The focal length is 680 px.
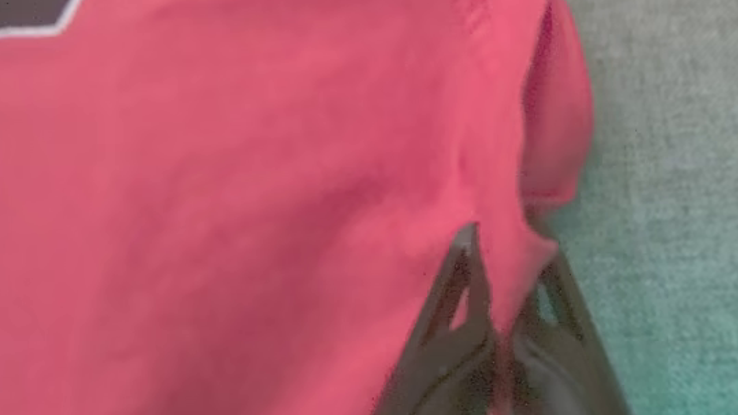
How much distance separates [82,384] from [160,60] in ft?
0.176

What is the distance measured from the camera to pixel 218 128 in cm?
11.3

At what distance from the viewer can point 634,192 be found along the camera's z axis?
10.5cm

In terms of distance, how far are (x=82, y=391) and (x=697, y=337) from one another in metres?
0.087

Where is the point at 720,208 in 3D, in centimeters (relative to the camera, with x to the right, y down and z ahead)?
(5.5, 0.0, 9.9)

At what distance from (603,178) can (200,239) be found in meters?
0.064

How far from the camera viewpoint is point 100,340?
4.01 inches

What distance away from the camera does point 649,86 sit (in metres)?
0.112

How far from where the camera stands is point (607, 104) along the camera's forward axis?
11.3cm

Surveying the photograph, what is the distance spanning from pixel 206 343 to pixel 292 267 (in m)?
0.016

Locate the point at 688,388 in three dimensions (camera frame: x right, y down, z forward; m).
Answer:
(0.045, 0.026, 0.091)

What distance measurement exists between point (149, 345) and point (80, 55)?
81mm

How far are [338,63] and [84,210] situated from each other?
0.055 m

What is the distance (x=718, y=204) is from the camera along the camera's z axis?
0.327 feet

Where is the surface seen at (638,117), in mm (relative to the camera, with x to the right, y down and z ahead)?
(46, -16, 110)

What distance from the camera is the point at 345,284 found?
10.5 centimetres

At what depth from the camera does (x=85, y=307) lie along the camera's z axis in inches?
4.12

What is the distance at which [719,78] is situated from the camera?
0.109m
